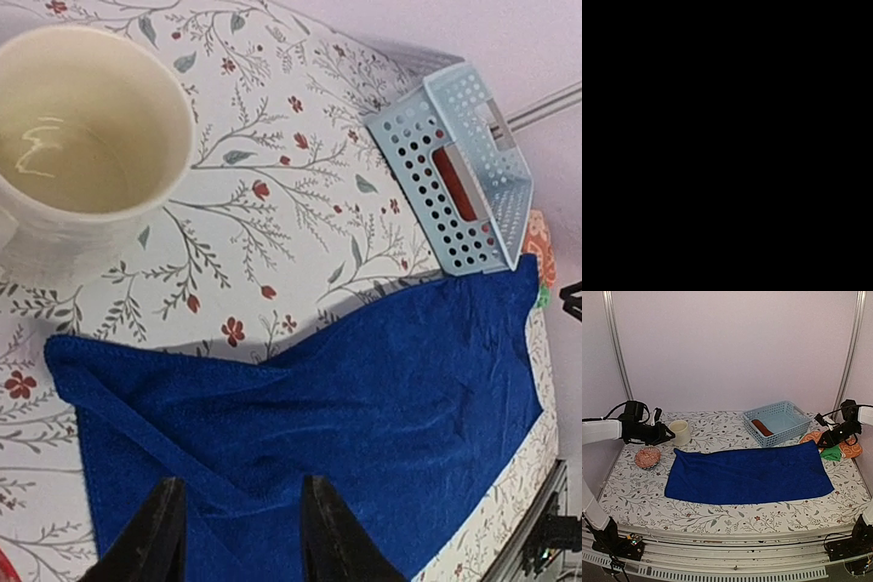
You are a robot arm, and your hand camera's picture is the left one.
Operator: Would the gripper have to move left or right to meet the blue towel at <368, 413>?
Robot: right
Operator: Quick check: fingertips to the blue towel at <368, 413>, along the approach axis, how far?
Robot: 16.8 cm
